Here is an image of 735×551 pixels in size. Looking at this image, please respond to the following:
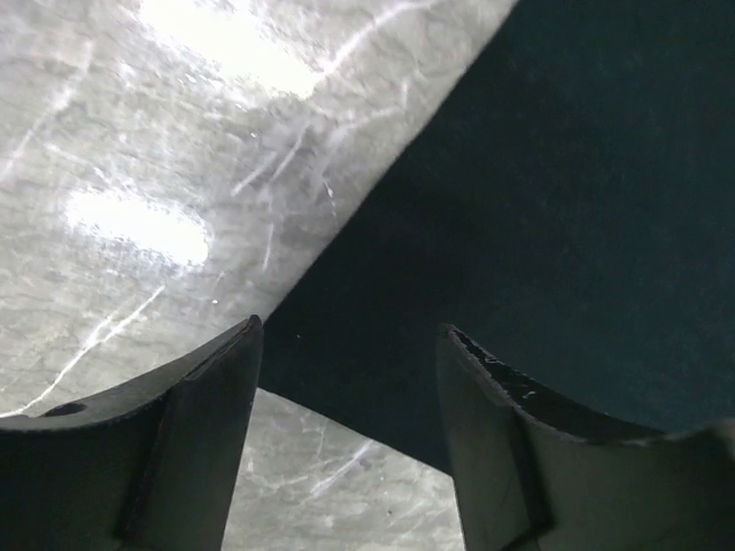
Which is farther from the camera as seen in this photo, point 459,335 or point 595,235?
point 595,235

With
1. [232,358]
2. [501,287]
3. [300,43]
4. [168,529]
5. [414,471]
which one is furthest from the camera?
[414,471]

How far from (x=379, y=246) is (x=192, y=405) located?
123 millimetres

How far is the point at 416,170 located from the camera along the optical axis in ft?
0.634

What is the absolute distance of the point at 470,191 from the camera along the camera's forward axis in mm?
201

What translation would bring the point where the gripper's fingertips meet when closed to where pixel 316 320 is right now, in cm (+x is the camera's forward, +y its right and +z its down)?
(5.7, -1.7, 0.2)

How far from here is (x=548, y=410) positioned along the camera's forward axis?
0.079m

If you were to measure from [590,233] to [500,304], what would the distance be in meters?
0.057

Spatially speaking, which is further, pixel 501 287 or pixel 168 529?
pixel 501 287

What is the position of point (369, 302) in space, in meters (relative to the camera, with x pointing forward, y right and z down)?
(0.208, 0.002, 0.011)

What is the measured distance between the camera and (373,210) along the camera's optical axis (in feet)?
0.640

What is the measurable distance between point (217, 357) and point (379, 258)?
10.7cm

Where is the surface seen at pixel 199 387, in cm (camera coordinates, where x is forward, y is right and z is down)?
(9.5, -3.6, 2.3)

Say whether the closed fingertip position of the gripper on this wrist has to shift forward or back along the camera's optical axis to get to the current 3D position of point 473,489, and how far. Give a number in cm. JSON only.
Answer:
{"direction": "back", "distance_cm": 5.1}

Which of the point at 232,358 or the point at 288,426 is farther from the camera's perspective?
the point at 288,426

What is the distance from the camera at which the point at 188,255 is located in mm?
185

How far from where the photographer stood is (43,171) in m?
0.165

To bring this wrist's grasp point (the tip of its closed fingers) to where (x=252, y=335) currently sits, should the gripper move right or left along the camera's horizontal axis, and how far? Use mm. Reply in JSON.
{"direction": "left", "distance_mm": 29}

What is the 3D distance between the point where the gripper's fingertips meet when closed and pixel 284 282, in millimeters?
59

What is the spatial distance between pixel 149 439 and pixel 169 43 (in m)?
0.145

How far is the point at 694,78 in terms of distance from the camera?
20.3 cm

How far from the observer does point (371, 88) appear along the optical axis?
0.179m

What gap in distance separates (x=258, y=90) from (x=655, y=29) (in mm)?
172

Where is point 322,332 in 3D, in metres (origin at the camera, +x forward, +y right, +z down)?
(0.209, -0.020, 0.025)

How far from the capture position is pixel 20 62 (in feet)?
0.504

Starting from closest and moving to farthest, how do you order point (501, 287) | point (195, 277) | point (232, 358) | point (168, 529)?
point (168, 529), point (232, 358), point (195, 277), point (501, 287)

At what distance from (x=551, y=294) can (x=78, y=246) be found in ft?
0.705
